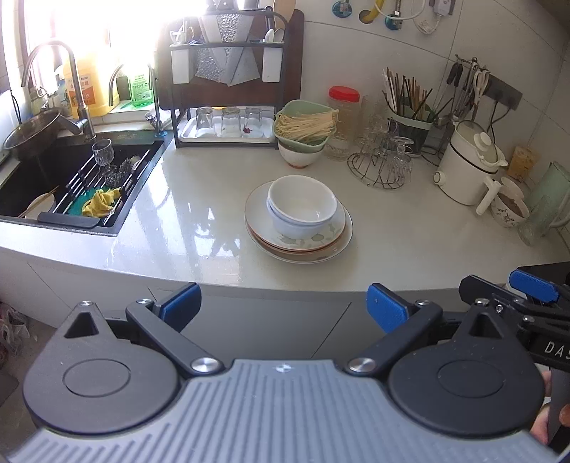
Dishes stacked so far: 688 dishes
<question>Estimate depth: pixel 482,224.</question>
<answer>609 mm</answer>
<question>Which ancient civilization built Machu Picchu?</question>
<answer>The Inca</answer>
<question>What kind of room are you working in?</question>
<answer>You are working in a kitchen, in front of a countertop with a sink.</answer>
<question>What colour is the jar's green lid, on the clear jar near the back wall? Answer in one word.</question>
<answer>Red</answer>
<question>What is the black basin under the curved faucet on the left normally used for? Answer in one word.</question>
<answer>Washing</answer>
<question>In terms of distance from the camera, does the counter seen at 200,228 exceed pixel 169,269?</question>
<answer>yes</answer>
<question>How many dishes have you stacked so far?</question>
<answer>688 dishes</answer>
